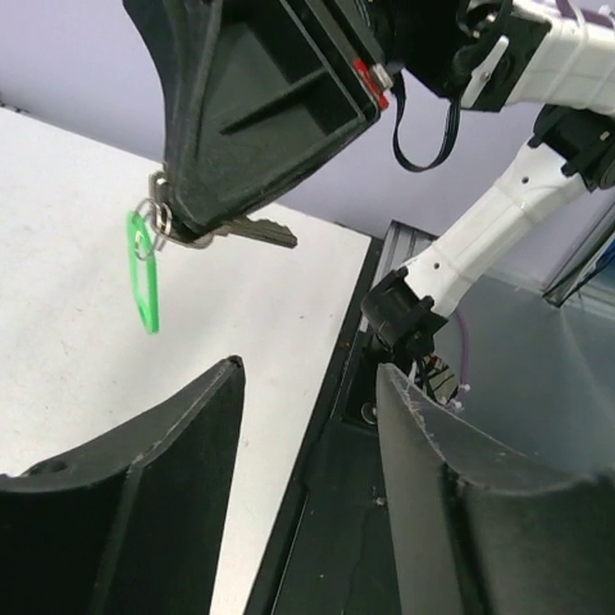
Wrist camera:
If I put my fingers on the left side of the green plastic tag at (140, 242), from the camera's view, are they between the green plastic tag at (140, 242) and the silver key at (268, 231)? Return JSON. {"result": "no"}
Which way should the green plastic tag at (140, 242) slide to reach the farther side edge of the photo, left or right? Return JSON. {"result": "right"}
